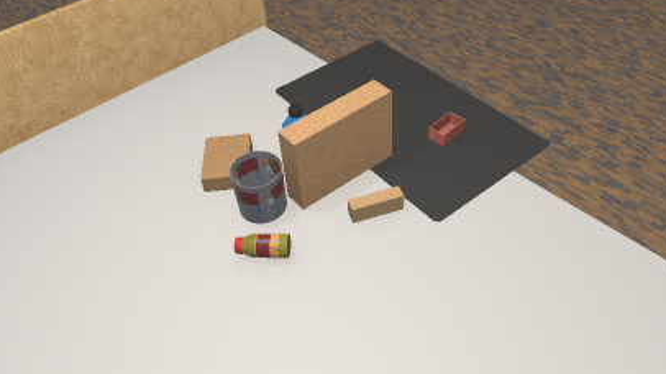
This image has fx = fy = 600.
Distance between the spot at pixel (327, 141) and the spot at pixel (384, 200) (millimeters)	155 millimeters
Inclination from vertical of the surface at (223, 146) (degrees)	90 degrees
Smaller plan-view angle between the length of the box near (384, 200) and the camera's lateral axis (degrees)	17 degrees
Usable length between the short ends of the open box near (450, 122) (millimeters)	68 millimeters
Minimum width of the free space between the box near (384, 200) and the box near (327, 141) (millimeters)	63 millimeters
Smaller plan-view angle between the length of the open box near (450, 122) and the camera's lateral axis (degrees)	44 degrees
